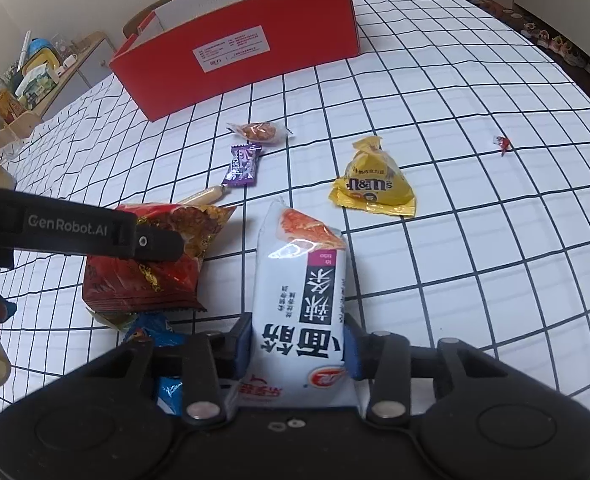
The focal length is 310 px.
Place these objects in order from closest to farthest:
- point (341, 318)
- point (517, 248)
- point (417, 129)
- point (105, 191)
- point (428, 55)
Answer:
point (341, 318) < point (517, 248) < point (417, 129) < point (428, 55) < point (105, 191)

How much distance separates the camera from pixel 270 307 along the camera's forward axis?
0.420 ft

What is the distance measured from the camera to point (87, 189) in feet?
1.099

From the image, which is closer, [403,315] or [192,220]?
[403,315]

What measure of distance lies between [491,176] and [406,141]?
7.4 centimetres

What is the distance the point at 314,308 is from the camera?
0.413 ft

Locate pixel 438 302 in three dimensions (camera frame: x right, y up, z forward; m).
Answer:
(0.085, -0.036, 0.170)

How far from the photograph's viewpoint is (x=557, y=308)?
0.467 ft

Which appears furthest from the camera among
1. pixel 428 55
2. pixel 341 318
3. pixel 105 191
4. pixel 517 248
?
pixel 105 191

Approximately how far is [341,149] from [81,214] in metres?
0.199

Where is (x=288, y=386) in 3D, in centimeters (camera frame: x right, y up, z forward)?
(-0.3, -5.8, 11.6)

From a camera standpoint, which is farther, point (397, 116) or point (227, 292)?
point (397, 116)

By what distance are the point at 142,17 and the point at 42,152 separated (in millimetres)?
768

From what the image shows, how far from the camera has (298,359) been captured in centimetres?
11.8

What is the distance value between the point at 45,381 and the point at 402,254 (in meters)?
0.341

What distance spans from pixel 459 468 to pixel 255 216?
8.48 inches

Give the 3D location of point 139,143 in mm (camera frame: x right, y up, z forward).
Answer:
(-194, 121, 346)

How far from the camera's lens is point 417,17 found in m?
0.348

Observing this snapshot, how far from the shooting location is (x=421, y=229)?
0.196 m

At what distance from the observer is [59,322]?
9.57 inches

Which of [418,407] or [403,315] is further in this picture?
[403,315]

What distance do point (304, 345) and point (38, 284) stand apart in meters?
0.349

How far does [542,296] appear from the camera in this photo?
5.89 inches
